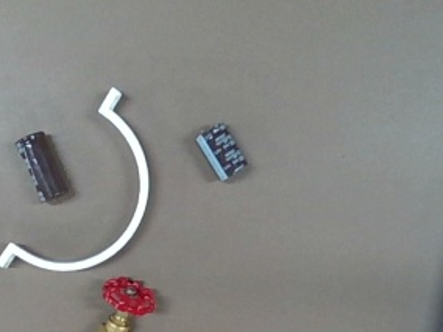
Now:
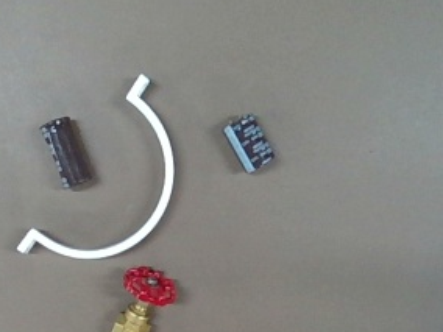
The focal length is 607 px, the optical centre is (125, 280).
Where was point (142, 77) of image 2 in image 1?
[114, 90]
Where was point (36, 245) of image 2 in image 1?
[15, 259]
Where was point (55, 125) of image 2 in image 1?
[30, 140]
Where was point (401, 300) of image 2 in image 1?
[380, 302]
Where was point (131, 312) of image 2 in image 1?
[112, 323]
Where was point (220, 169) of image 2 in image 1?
[194, 178]
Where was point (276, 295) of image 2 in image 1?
[256, 301]
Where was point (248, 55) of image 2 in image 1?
[218, 65]
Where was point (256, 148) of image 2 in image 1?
[228, 156]
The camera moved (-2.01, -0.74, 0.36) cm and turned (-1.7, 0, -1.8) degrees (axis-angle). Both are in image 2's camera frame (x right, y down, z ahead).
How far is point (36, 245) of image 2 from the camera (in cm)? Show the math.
In image 1: (15, 259)
Lens distortion: small
Without the rotation = (15, 259) rotated by (1.7, 0, 1.8) degrees = (16, 237)
Parallax in x = 16 - 36 = -20 px
Pixels from centre = 16 - 125 = -109 px
Depth = (focal length · move right - pixels from centre · move ahead) / parallax = (607 · (-2.01) - (-109) · 0.36) / (-20) = (-1220.07 - (-39.24)) / (-20) = -1180.83 / (-20) = 59.0 cm
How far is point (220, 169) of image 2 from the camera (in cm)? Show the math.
In image 1: (194, 178)
Lens distortion: small
Without the rotation = (194, 178) rotated by (1.7, 0, 1.8) degrees = (198, 162)
Parallax in x = 198 - 220 = -22 px
Pixels from centre = 198 - 125 = 73 px
Depth = (focal length · move right - pixels from centre · move ahead) / parallax = (607 · (-2.01) - 73 · 0.36) / (-22) = (-1220.07 - 26.28) / (-22) = -1246.35 / (-22) = 56.7 cm
